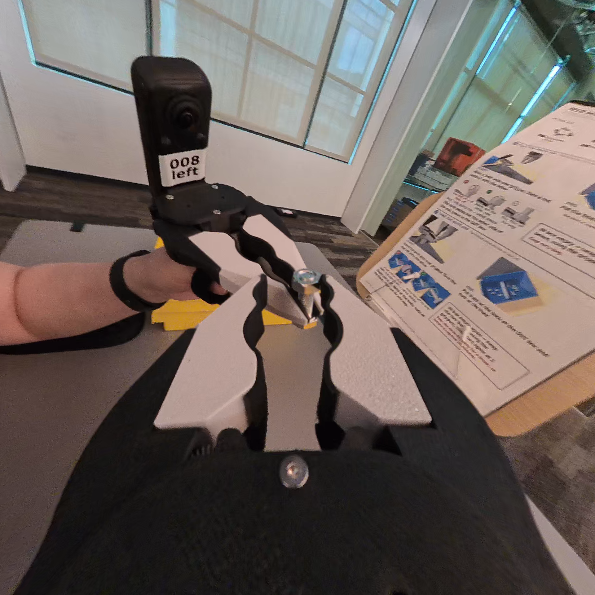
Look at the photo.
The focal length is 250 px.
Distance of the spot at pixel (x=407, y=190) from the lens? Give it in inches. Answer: 145.8 in
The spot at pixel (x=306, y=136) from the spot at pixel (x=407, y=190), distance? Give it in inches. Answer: 69.5 in
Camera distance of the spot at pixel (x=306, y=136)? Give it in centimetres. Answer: 287.7 cm
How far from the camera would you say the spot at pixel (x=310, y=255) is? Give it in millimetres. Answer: 841 mm
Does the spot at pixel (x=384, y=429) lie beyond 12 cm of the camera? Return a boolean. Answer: false
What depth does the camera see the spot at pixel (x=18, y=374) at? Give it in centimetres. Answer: 31.9 cm
